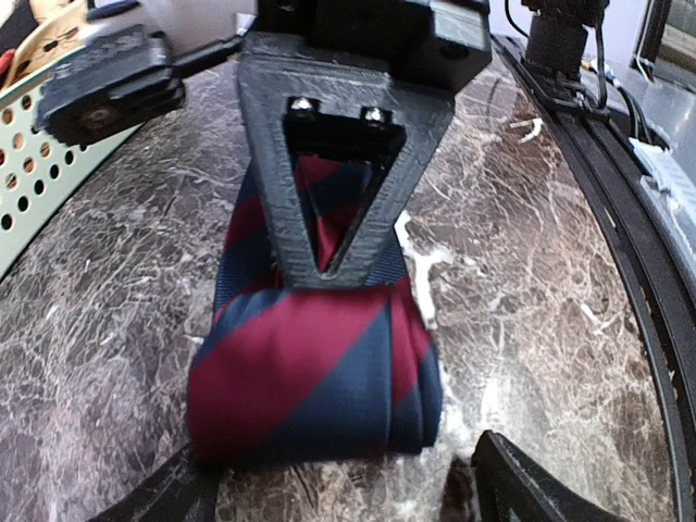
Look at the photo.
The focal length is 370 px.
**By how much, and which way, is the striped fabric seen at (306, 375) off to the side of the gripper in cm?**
left by 1 cm

